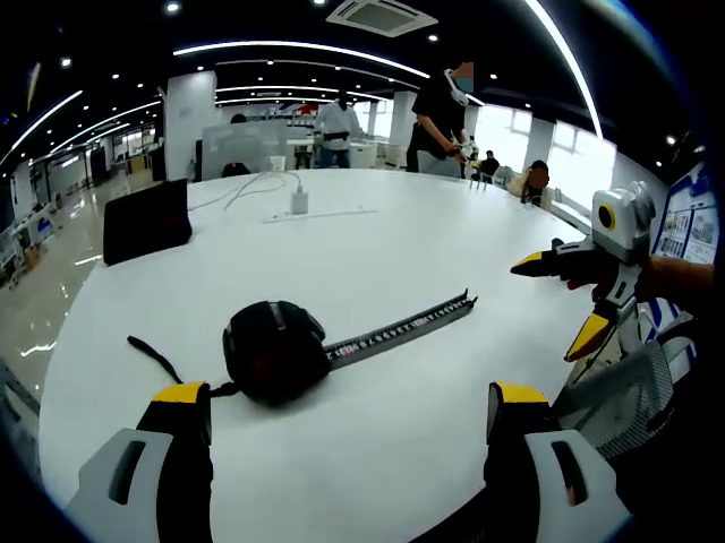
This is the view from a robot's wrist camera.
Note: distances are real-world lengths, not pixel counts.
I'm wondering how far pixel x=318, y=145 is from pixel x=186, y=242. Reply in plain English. I'd say 2.884 meters.
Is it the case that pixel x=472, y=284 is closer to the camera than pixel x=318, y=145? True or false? True.
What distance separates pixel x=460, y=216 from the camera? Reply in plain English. Its depth is about 0.737 meters.
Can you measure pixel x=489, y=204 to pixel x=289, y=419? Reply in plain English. Roughly 1.229 meters.
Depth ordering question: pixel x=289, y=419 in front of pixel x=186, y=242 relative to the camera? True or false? True.
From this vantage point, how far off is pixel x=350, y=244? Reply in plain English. Pixel x=350, y=244 sits about 0.467 meters away.
